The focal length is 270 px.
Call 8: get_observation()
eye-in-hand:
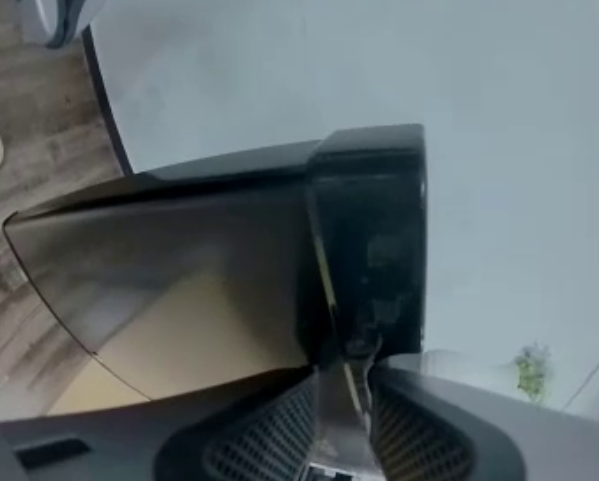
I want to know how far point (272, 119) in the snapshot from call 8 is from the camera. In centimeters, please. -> 75.3
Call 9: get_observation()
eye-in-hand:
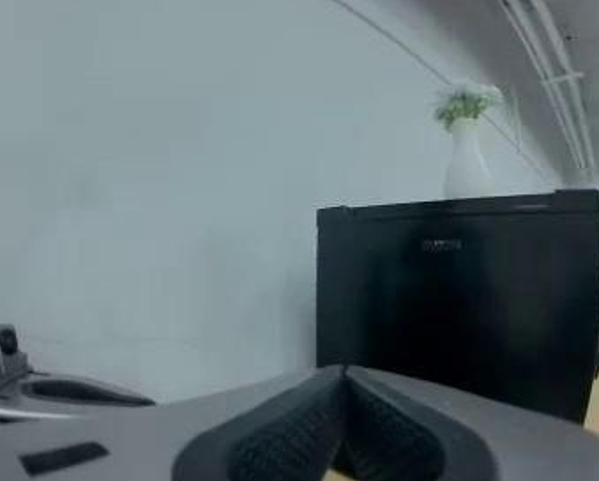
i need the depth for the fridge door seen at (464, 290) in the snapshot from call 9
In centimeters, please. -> 29.2
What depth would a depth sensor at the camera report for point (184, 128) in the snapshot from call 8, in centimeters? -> 88.4
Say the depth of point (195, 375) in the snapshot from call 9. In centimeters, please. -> 58.5
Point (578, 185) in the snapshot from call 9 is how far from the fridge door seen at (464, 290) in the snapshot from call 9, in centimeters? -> 581.9
